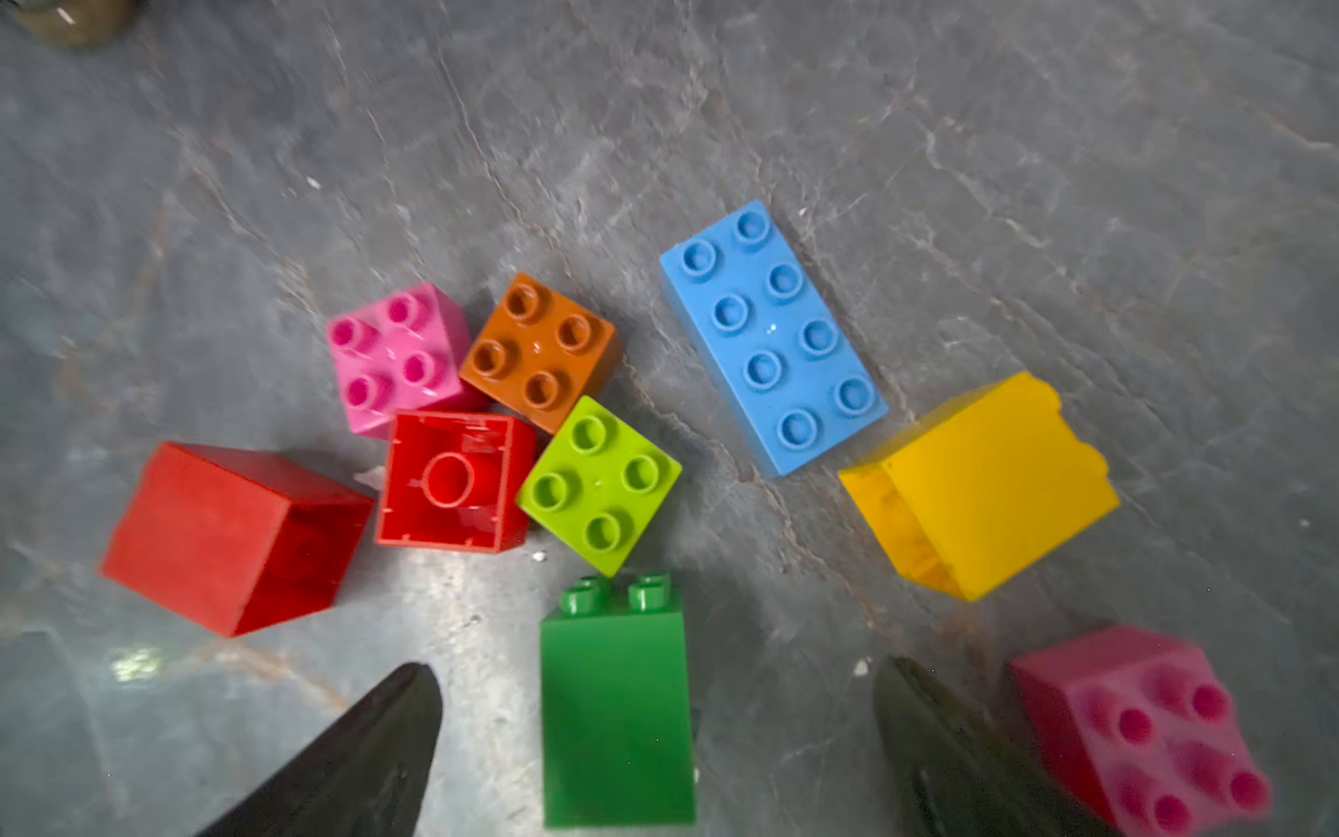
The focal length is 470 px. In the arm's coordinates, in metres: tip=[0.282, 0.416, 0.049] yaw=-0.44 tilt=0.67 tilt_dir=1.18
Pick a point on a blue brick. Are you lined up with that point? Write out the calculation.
Blue brick: at (746, 300)
Where the gripper would land, going straight down: (659, 677)
Gap right in the picture ≈ 0.023 m
Gap up in the picture ≈ 0.083 m
Picture right, in the arm's axes = (cos(yaw), sin(yaw)) = (cos(-0.44), sin(-0.44)) = (0.905, -0.426)
Picture up, in the arm's axes = (-sin(yaw), cos(yaw)) = (0.426, 0.905)
Move = gap right · picture right + gap up · picture up = 0.023 · (0.905, -0.426) + 0.083 · (0.426, 0.905) = (0.056, 0.065) m
New position = tip + move = (0.282, 0.416) + (0.056, 0.065) = (0.338, 0.481) m
Distance to move = √(0.056² + 0.065²) = 0.086 m
Lined up (within 0.02 m)? 0.086 ≥ 0.02, so no
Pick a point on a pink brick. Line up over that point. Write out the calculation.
Pink brick: at (397, 344)
Where the gripper would land, going straight down: (659, 677)
Gap right in the picture ≈ -0.071 m
Gap up in the picture ≈ 0.074 m
Picture right, in the arm's axes = (cos(yaw), sin(yaw)) = (cos(-0.44), sin(-0.44)) = (0.905, -0.426)
Picture up, in the arm's axes = (-sin(yaw), cos(yaw)) = (0.426, 0.905)
Move = gap right · picture right + gap up · picture up = -0.071 · (0.905, -0.426) + 0.074 · (0.426, 0.905) = (-0.033, 0.097) m
New position = tip + move = (0.282, 0.416) + (-0.033, 0.097) = (0.249, 0.513) m
Distance to move = √((-0.033)² + 0.097²) = 0.102 m
Lined up before moving (within 0.02 m)? 0.102 ≥ 0.02, so no
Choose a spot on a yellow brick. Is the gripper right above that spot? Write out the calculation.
Yellow brick: at (983, 486)
Where the gripper would land, going straight down: (659, 677)
Gap right in the picture ≈ 0.070 m
Gap up in the picture ≈ 0.037 m
Picture right, in the arm's axes = (cos(yaw), sin(yaw)) = (cos(-0.44), sin(-0.44)) = (0.905, -0.426)
Picture up, in the arm's axes = (-sin(yaw), cos(yaw)) = (0.426, 0.905)
Move = gap right · picture right + gap up · picture up = 0.070 · (0.905, -0.426) + 0.037 · (0.426, 0.905) = (0.079, 0.004) m
New position = tip + move = (0.282, 0.416) + (0.079, 0.004) = (0.361, 0.420) m
Distance to move = √(0.079² + 0.004²) = 0.079 m
Lined up (within 0.02 m)? 0.079 ≥ 0.02, so no
